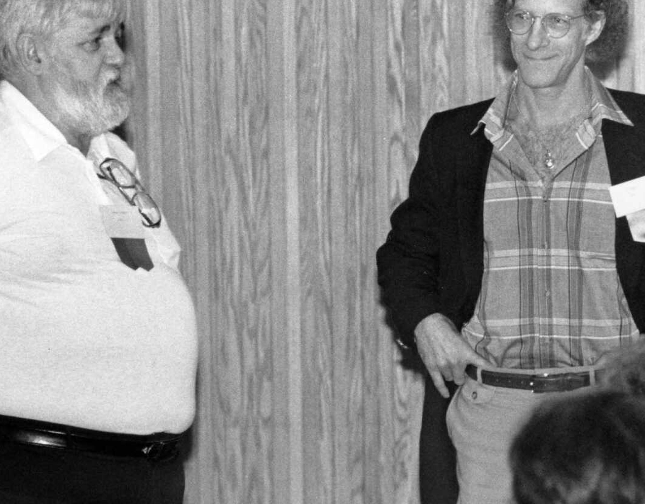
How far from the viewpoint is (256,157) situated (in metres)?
7.48

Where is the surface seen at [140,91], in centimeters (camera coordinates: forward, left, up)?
(759, 57, 50)

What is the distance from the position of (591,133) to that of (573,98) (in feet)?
0.40

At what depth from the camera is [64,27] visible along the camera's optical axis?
5.53m

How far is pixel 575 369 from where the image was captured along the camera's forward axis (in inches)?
231

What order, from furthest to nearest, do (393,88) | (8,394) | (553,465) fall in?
(393,88) > (8,394) > (553,465)

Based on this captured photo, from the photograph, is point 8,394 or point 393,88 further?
point 393,88

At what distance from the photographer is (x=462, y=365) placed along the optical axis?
5.96m

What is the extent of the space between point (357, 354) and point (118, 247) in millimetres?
2098

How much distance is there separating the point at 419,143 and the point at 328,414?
120 centimetres

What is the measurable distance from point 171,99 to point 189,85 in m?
0.08

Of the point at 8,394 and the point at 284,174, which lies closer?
the point at 8,394

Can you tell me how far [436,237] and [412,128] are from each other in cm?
86

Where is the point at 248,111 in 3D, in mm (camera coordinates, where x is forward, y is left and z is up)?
(7461, 226, 432)

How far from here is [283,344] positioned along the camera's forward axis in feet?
24.7

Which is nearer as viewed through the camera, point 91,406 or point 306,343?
point 91,406

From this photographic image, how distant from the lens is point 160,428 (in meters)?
5.41

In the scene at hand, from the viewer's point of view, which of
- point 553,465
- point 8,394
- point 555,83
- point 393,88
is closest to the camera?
point 553,465

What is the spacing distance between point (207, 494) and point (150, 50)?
1410 millimetres

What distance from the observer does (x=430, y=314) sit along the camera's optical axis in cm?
613

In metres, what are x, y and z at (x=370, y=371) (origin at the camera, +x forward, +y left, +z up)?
(7.39, -0.15, -0.36)

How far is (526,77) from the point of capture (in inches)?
238

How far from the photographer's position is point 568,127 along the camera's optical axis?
6.12 m
